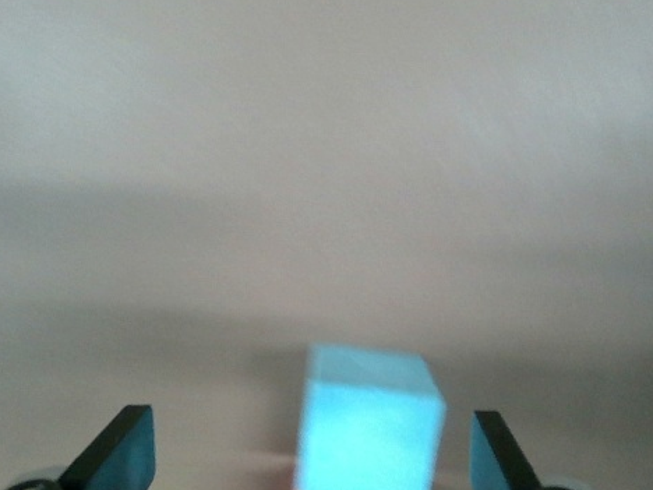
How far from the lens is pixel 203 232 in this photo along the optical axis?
300mm

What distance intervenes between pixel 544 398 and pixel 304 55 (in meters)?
0.237

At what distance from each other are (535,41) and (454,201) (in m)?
0.095

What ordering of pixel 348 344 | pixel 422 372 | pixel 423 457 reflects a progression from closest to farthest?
pixel 423 457 < pixel 422 372 < pixel 348 344

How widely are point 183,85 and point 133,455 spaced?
0.205 m

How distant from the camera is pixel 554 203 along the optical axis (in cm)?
29.4

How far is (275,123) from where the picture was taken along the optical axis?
0.290 m

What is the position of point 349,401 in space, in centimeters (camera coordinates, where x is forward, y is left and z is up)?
(25.1, -1.1, -7.2)

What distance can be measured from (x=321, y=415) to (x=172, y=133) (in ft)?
0.542

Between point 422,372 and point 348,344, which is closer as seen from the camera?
point 422,372

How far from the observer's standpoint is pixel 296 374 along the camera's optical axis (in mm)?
311

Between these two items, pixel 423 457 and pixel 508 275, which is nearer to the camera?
pixel 423 457

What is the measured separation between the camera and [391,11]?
0.281m

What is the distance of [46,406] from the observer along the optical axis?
31.6 cm

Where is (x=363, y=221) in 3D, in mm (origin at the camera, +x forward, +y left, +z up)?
(297, -21, 13)

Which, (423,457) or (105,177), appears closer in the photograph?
(423,457)

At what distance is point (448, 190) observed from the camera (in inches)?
11.58

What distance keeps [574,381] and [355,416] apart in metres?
0.142

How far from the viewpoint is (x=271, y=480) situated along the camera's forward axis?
32.1 centimetres

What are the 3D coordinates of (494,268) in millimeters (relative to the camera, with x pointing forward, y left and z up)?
(300, -94, -13)

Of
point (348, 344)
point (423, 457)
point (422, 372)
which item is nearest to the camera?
point (423, 457)

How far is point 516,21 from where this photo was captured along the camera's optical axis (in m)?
0.280

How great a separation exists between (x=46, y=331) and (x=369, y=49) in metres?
0.237
